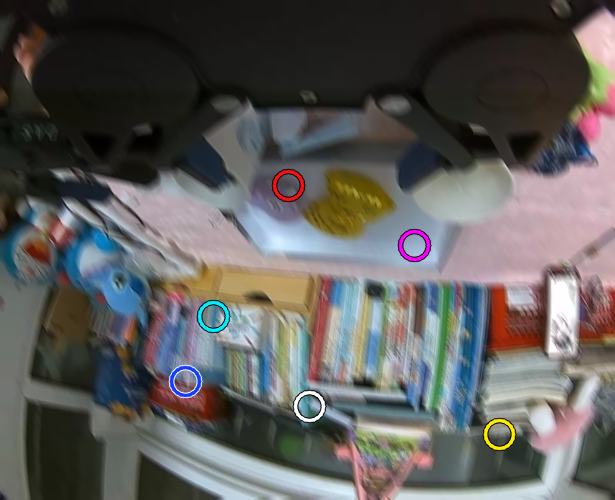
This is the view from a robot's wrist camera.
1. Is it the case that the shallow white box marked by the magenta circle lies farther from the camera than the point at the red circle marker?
Yes.
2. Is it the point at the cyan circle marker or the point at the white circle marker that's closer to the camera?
The point at the white circle marker.
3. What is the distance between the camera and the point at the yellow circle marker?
0.584m.
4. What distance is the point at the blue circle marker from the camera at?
0.640m.
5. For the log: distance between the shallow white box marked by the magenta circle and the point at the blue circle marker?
0.624m.
